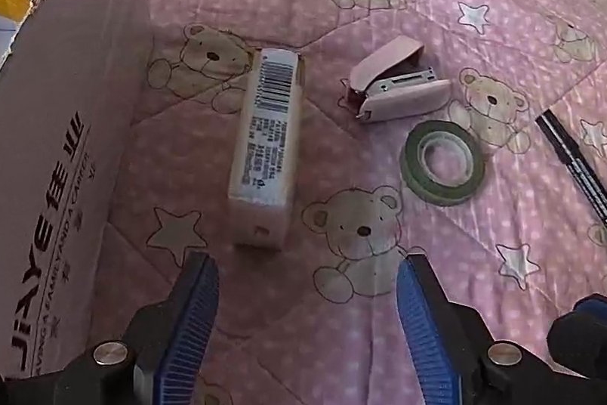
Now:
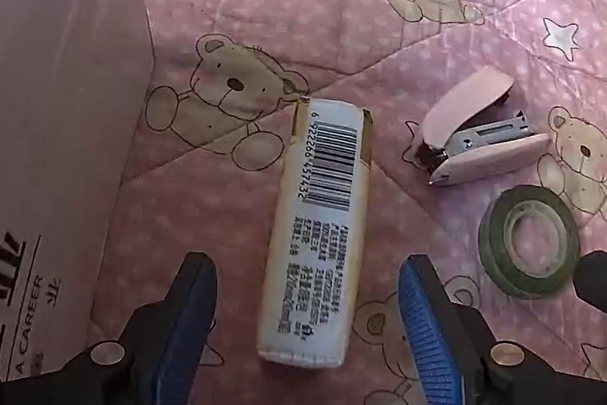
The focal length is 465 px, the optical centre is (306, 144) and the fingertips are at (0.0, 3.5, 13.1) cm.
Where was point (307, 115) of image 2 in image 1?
[260, 59]
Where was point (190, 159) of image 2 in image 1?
[181, 107]
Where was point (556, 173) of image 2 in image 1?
[464, 113]
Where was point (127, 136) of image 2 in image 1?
[135, 95]
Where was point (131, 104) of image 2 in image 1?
[138, 74]
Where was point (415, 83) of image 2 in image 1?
[348, 52]
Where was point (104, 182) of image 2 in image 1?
[119, 127]
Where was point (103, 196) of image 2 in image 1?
[118, 136]
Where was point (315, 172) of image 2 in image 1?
[265, 90]
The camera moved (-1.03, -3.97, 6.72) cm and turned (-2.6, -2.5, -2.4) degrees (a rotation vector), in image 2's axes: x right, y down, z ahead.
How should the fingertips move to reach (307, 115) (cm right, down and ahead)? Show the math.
In image 1: (260, 59)
Lens distortion: small
Without the rotation = (260, 59) rotated by (2.6, 2.5, 2.4) degrees = (284, 36)
Disparity in y = 36 − 115 = -79 px
Pixels from centre = 36 − 144 = -108 px
Depth = (focal length × move down − pixels from centre × move ahead) / disparity = (465 × (-3.97) − (-108) × 6.72) / (-79) = (-1846.05 − (-725.76)) / (-79) = -1120.29 / (-79) = 14.2 cm
Right of the camera = (x − centre x) × depth / focal length = (307 − 306) × 14.2 / 465 = 0.0 cm
Down from the camera = (y − centre y) × depth / focal length = (115 − 144) × 14.2 / 465 = -0.9 cm
From the fingertips = (right, down, depth) − fingertips = (0.0, -0.9, 14.2) − (0.0, 3.5, 13.1) = (0.0, -4.4, 1.1) cm
Would closing now pinch that exact spot? no
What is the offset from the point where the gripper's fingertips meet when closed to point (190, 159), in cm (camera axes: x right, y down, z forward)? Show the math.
In image 1: (181, 107)
Lens distortion: small
Without the rotation = (181, 107) rotated by (2.6, 2.5, 2.4) degrees = (204, 81)
Disparity in y = 81 − 159 = -78 px
Pixels from centre = 81 − 144 = -63 px
Depth = (focal length × move down − pixels from centre × move ahead) / disparity = (465 × (-3.97) − (-63) × 6.72) / (-78) = (-1846.05 − (-423.36)) / (-78) = -1422.69 / (-78) = 18.2 cm
Right of the camera = (x − centre x) × depth / focal length = (190 − 306) × 18.2 / 465 = -4.5 cm
Down from the camera = (y − centre y) × depth / focal length = (159 − 144) × 18.2 / 465 = 0.6 cm
From the fingertips = (right, down, depth) − fingertips = (-4.5, 0.6, 18.2) − (0.0, 3.5, 13.1) = (-4.5, -2.9, 5.1) cm
Would closing now pinch that exact spot? no
